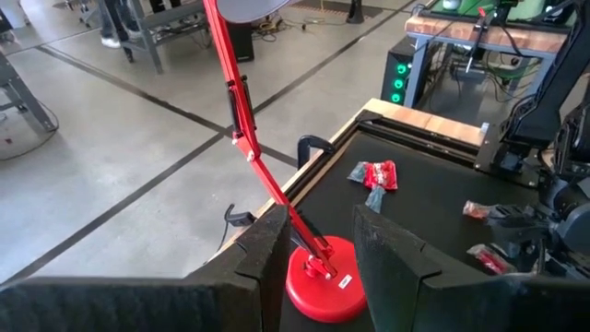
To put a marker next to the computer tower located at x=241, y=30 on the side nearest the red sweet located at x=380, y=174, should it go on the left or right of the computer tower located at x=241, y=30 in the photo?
right

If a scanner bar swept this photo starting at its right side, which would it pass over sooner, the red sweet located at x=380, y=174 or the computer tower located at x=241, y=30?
the red sweet

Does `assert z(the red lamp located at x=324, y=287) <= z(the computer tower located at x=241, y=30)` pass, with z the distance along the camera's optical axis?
yes

